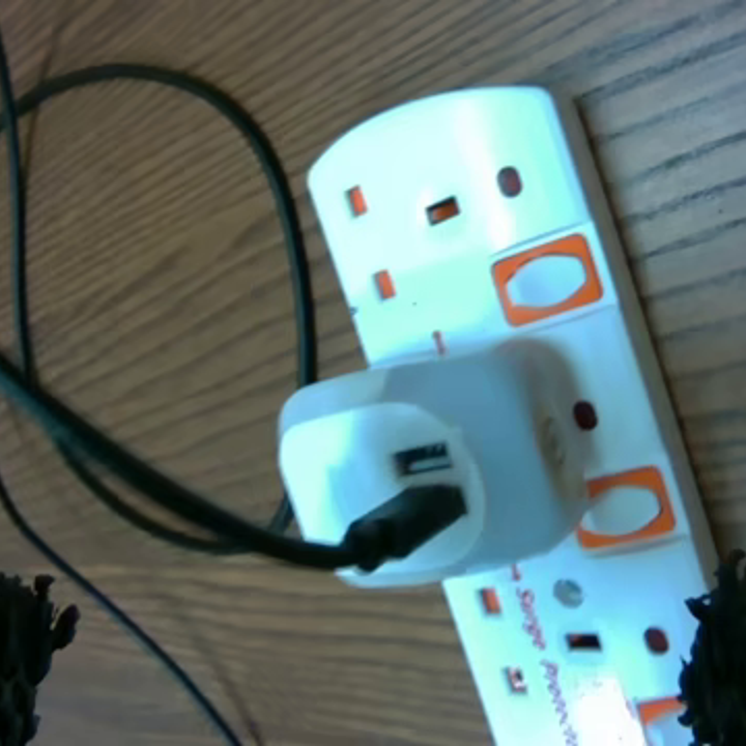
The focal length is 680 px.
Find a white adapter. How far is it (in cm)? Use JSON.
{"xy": [454, 423], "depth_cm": 13.2}
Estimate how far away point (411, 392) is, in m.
0.138
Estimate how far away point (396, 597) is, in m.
0.229
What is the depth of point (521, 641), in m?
0.174
